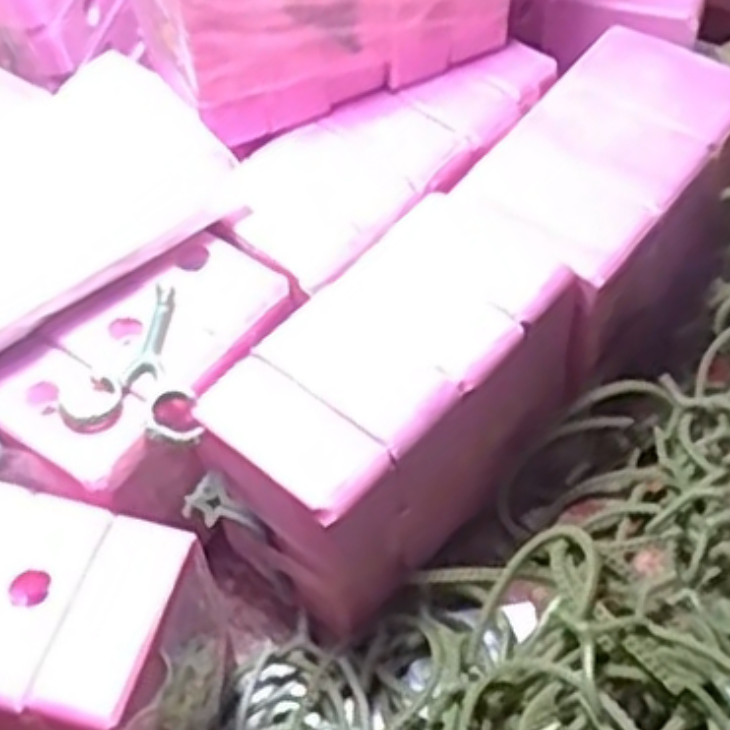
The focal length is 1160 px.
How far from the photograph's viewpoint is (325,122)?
0.31 meters

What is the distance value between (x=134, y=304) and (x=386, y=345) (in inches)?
2.44

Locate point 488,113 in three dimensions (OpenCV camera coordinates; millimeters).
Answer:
(33, -68, 310)

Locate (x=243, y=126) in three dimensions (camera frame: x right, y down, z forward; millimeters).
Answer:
(-32, -63, 301)

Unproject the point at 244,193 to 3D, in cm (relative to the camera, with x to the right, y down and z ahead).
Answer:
(-3.1, -4.4, 29.3)

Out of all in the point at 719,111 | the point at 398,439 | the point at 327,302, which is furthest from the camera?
the point at 719,111

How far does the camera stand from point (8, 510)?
0.816 ft

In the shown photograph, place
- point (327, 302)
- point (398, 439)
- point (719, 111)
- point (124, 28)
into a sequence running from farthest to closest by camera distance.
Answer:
point (124, 28) > point (719, 111) > point (327, 302) > point (398, 439)

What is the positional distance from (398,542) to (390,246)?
72 mm

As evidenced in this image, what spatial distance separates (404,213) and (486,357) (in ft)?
0.16

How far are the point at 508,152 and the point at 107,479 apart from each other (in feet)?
0.44

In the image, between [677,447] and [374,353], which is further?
[677,447]

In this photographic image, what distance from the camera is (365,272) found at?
0.924 feet

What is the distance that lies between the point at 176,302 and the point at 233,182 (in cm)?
3.8

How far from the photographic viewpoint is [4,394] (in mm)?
265

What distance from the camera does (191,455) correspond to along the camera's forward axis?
270 mm

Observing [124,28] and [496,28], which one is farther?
[124,28]

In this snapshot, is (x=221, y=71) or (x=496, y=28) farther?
(x=496, y=28)

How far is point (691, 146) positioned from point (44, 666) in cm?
20.0

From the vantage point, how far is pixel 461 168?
0.990ft

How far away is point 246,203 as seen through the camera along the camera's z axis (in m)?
0.29

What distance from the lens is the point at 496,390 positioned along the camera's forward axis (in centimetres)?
27.2

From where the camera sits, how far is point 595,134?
307 mm
